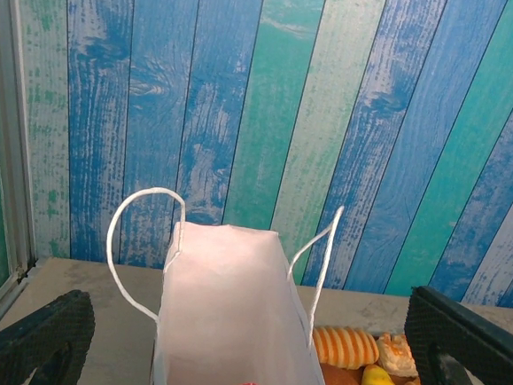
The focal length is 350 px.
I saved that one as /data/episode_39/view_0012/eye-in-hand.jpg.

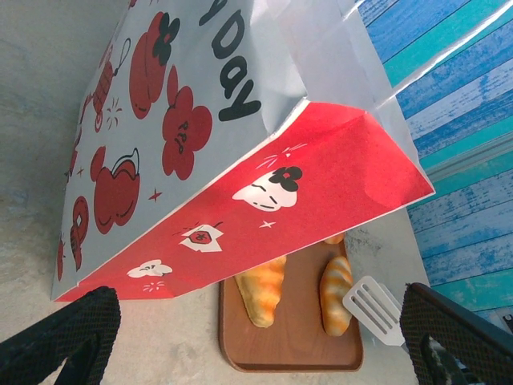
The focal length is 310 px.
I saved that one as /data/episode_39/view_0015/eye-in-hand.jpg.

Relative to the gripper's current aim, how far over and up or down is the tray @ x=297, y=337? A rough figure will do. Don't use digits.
five centimetres to the right, twenty-eight centimetres down
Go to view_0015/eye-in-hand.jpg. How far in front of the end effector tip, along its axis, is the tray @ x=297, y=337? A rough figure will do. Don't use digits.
twenty-one centimetres
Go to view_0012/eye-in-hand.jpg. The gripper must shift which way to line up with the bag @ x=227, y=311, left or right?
left
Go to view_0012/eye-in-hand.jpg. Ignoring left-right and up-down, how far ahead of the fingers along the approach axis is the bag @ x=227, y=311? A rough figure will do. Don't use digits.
twenty-four centimetres
